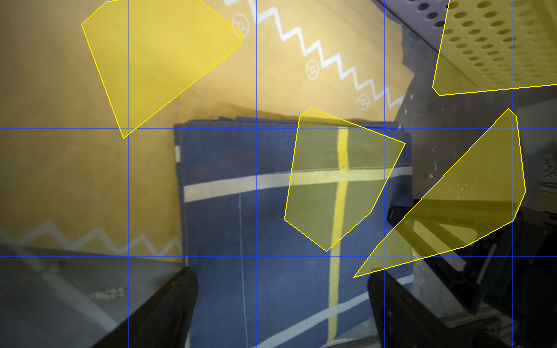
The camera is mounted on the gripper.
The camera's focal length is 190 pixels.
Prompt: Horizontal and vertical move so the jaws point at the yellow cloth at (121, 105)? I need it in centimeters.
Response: Correction is 8 cm to the left and 7 cm up.

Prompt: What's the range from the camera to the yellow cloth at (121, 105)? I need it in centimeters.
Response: It's roughly 10 cm from the lens.

